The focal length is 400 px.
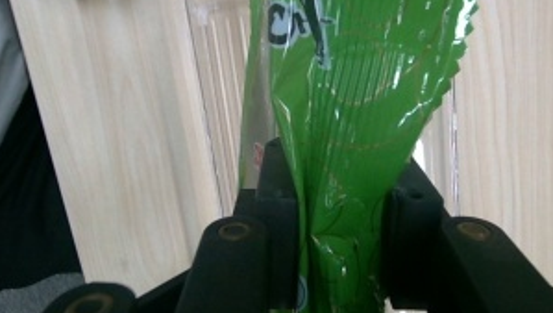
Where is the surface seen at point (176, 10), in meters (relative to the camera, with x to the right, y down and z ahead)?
(-0.073, -0.107, 0.294)

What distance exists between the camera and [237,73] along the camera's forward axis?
0.307 metres

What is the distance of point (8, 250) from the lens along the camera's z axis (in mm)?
394

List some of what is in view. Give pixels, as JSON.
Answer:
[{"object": "film", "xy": [350, 106]}]

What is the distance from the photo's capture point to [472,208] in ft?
1.142

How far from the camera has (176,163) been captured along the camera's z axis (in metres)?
0.319

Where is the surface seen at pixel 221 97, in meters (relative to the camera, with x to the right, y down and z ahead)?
(-0.042, -0.046, 0.310)

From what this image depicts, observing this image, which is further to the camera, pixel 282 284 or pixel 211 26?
pixel 211 26

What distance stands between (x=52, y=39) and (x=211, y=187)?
0.157 m

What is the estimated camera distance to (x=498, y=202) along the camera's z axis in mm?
349

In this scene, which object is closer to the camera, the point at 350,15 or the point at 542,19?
the point at 350,15

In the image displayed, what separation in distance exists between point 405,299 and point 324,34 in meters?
0.055

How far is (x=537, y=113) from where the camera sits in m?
0.333

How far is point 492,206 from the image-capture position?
34.9cm

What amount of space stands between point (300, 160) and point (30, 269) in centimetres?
41.9

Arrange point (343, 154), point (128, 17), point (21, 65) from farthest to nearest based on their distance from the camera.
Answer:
point (21, 65) > point (128, 17) > point (343, 154)

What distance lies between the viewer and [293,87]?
0.074m
